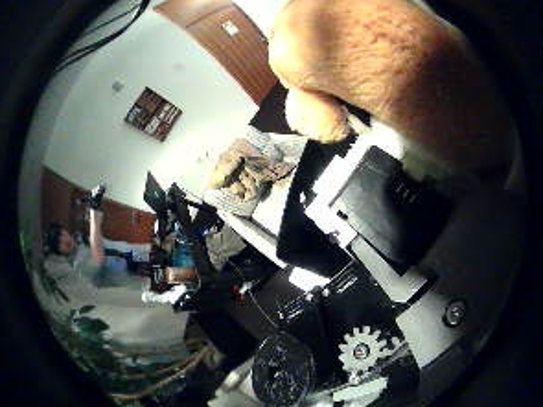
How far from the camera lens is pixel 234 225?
950 millimetres

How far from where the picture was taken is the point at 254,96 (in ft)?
7.43

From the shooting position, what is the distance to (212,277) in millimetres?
657

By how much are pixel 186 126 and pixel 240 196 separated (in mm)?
1742

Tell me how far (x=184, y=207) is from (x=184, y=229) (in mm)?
289

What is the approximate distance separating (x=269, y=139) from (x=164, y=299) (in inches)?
50.91

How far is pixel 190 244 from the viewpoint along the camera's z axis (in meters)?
0.72

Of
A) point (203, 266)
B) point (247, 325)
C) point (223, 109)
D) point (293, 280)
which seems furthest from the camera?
point (223, 109)

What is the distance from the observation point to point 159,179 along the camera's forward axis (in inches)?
67.57

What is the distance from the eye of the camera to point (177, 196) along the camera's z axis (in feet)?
3.35

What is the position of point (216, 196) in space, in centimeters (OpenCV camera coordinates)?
(-37.5, -4.9, 90.7)

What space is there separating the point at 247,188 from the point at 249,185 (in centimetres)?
2.9

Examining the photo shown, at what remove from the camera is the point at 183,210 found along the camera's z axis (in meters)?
0.94

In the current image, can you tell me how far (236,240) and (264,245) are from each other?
51.1cm

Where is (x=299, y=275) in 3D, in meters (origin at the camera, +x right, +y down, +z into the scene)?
(0.100, 0.260, 0.466)

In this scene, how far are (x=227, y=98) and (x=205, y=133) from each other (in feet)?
2.40

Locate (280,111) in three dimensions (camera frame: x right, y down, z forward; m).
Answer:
(0.149, -1.485, 1.982)

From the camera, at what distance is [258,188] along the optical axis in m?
1.00

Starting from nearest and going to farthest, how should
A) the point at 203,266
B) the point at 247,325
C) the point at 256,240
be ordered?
the point at 203,266 < the point at 256,240 < the point at 247,325

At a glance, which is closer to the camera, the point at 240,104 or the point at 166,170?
the point at 166,170

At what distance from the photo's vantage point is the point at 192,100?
5.185 feet

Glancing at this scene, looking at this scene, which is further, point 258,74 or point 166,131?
point 258,74

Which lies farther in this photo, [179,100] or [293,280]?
[179,100]
